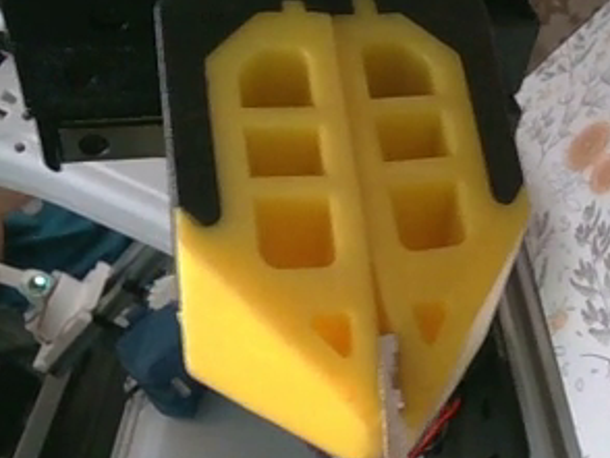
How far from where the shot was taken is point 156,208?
43.7 cm

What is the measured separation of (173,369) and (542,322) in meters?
0.490

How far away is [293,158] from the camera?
0.116 meters

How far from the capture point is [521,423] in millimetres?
445

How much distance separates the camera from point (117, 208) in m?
0.442

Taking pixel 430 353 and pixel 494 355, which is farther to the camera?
pixel 494 355

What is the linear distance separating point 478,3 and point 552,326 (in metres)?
0.375

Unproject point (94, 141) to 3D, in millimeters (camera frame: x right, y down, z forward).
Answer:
(-43, -18, 171)

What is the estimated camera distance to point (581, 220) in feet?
1.643

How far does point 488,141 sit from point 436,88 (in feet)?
0.038

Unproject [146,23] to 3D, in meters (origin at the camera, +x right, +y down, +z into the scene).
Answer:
(-0.028, -0.036, 0.145)

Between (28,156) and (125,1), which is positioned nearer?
(125,1)

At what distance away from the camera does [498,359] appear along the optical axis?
485 millimetres

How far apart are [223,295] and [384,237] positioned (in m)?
0.023

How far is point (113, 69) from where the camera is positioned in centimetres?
15.3

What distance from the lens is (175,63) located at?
117 millimetres
